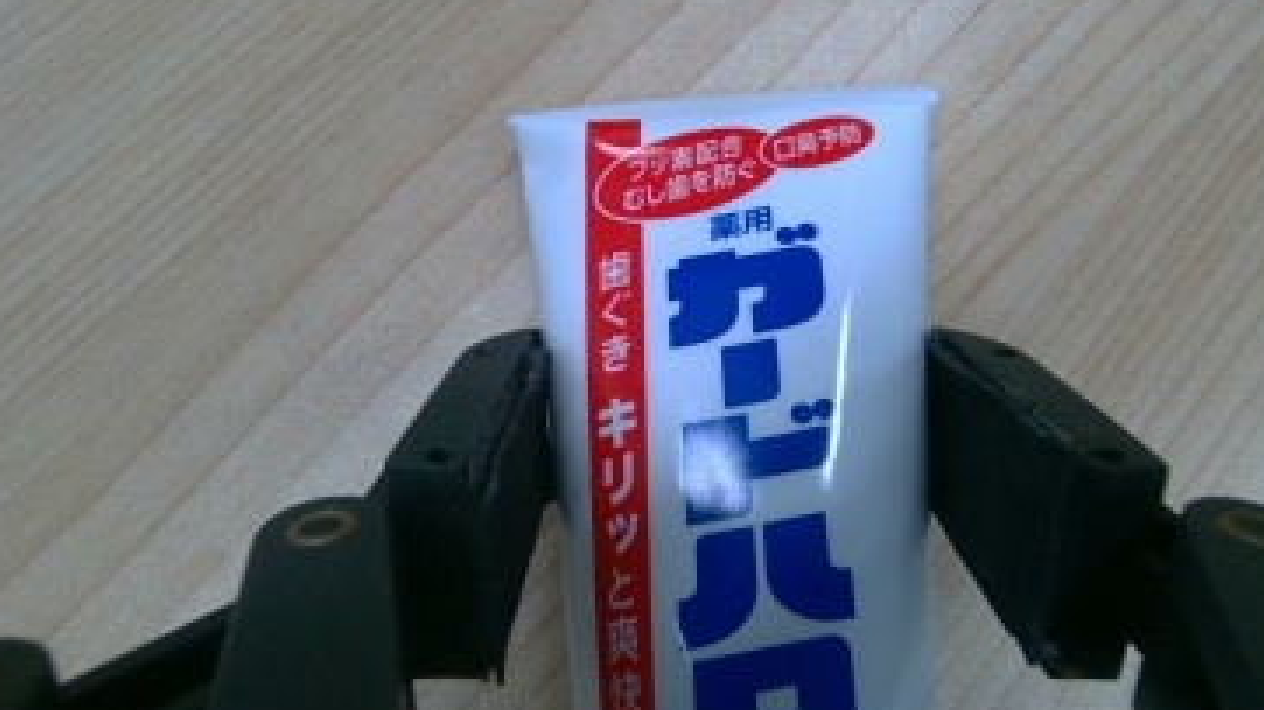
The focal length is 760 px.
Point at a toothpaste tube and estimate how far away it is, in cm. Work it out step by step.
Position in the image: (730, 211)
Edges: (554, 427), (922, 423)
Apparent size = √((922 − 554)² + (427 − 423)²) = 368 px
Actual size ≈ 4.2 cm
Distance = focal length × actual size / apparent size = 760 × 4.2 / 368 = 8.7 cm
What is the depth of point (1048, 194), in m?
0.12
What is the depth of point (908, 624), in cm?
8.2
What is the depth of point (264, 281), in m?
0.12
